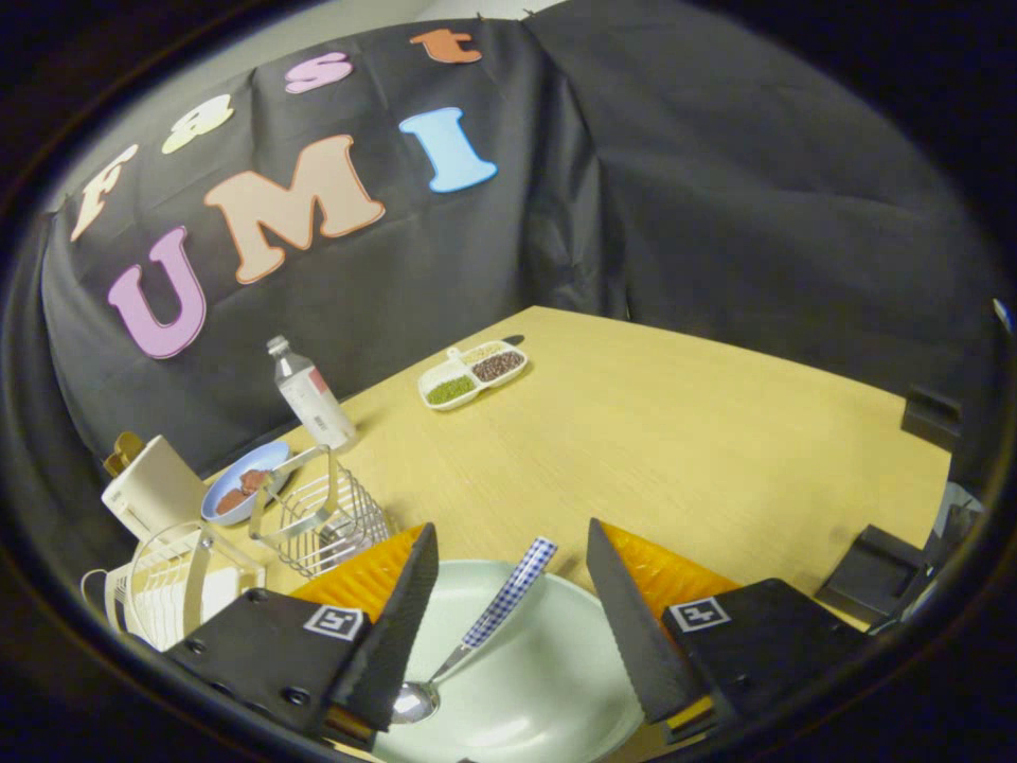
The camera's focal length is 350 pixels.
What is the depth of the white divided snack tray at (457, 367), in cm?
57.0
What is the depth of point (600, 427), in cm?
32.9
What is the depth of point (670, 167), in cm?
59.1
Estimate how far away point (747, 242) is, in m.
0.550
